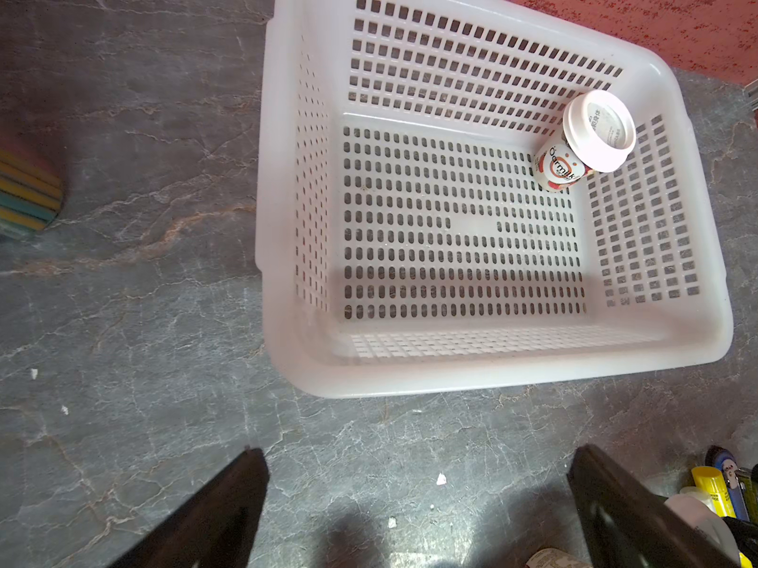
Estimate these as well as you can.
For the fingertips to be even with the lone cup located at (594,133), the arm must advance 23.8cm.
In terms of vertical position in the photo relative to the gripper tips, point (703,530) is further down.
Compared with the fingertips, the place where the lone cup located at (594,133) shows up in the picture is higher.
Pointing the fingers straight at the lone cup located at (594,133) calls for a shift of 15.2cm right and 7.1cm up.
